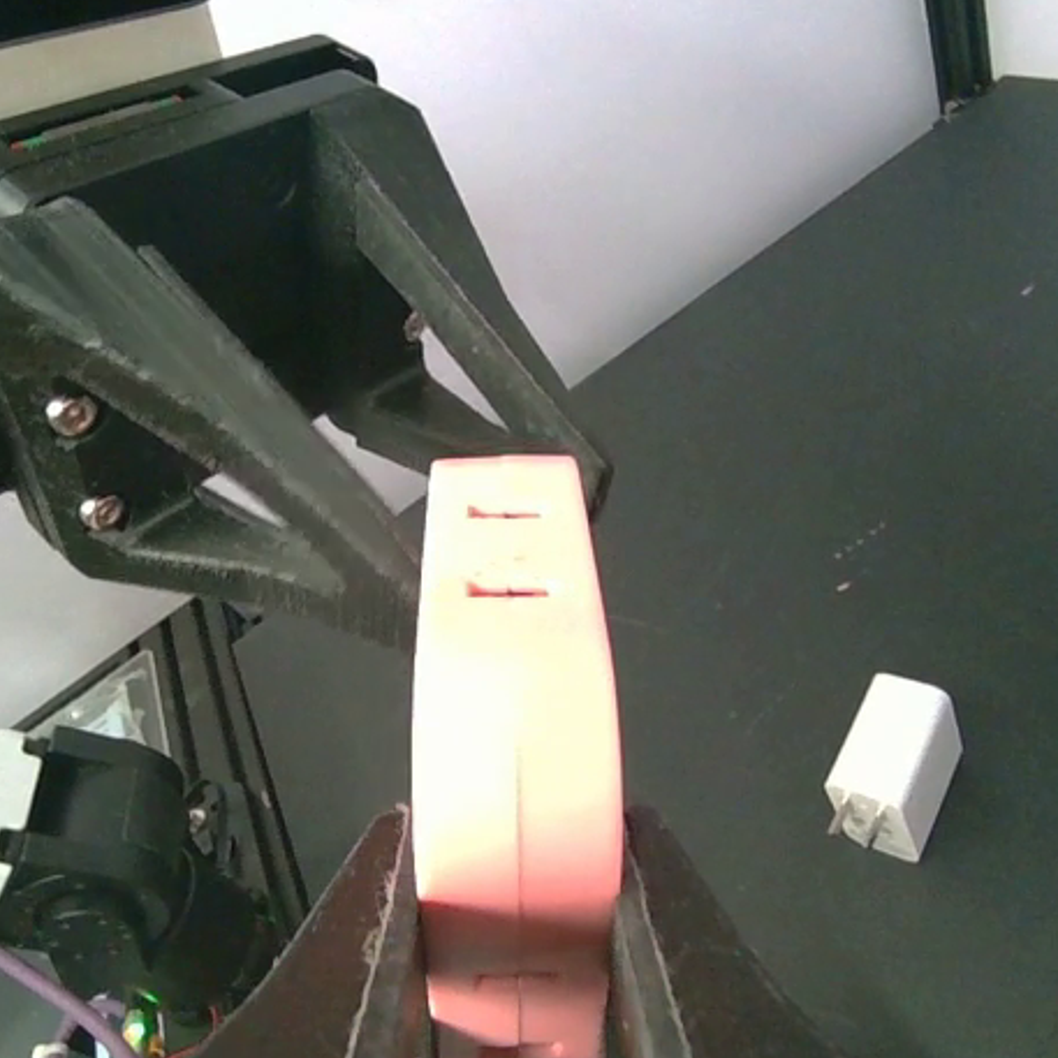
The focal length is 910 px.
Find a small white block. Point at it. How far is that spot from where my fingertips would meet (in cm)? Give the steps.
Where the fingertips would meet: pixel (512, 860), depth: about 9.6 cm
Small white block: pixel (890, 779), depth: about 31.9 cm
Forward = object depth - fingertip depth = 31.9 - 9.6 = 22.3 cm
Right of the fingertips: about 14.0 cm
Down from the fingertips: about 5.0 cm
Distance = sqrt(forward^2 + right^2 + down^2) = sqrt(22.3^2 + 14.0^2 + 5.0^2) = 26.8 cm
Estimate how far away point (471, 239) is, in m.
0.149
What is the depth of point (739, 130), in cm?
69.3
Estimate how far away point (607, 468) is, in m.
0.139
